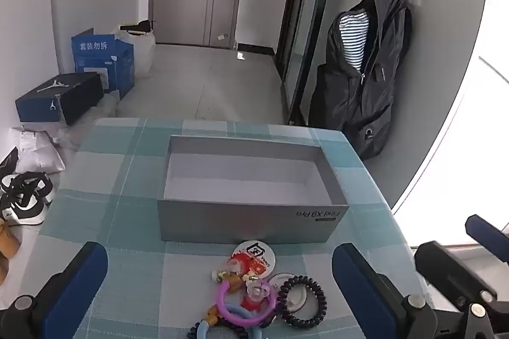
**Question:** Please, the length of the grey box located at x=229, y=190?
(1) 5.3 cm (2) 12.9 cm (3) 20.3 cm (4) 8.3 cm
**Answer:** 3

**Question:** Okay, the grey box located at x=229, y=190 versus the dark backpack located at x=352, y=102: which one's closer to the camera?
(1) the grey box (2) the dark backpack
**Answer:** 1

